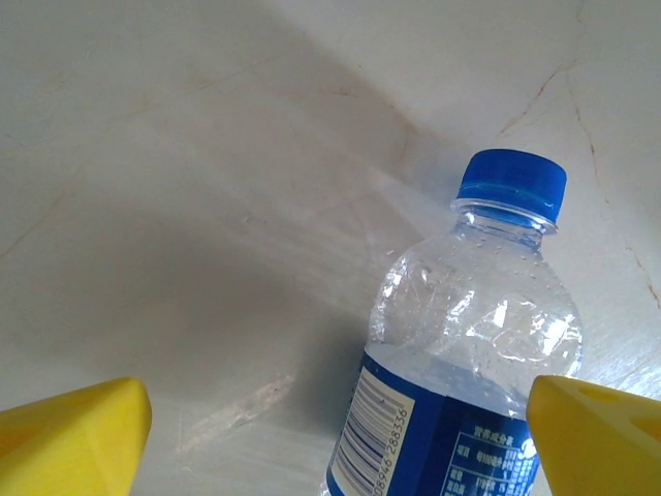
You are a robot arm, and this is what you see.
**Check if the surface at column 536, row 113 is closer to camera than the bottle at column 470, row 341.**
No

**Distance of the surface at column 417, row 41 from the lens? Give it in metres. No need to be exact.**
0.14m

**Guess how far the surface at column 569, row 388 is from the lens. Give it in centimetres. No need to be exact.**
8cm

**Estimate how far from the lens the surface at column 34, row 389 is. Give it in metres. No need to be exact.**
0.12m

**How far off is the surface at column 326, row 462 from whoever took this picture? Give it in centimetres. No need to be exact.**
15cm

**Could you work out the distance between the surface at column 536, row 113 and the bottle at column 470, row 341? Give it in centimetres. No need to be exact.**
10cm

